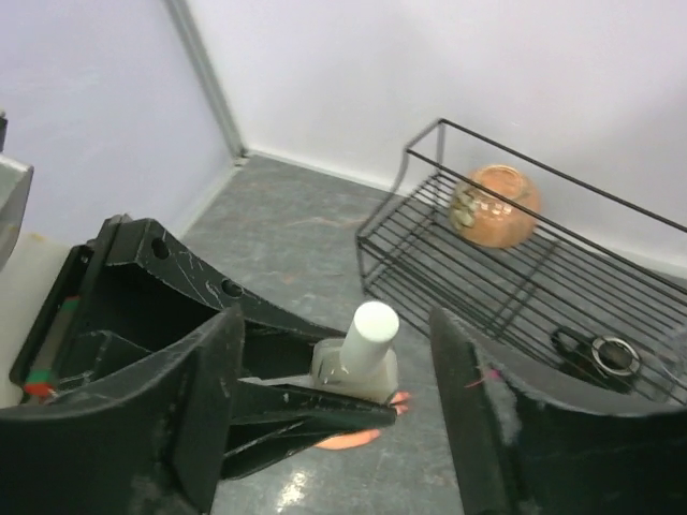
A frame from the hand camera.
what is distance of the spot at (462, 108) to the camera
I'd estimate 66.7 cm.
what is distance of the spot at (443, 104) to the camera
I'd estimate 67.8 cm.
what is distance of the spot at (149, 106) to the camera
I'd estimate 78.4 cm.
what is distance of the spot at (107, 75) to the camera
I'd estimate 69.3 cm.
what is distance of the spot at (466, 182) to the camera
I'd estimate 59.1 cm.
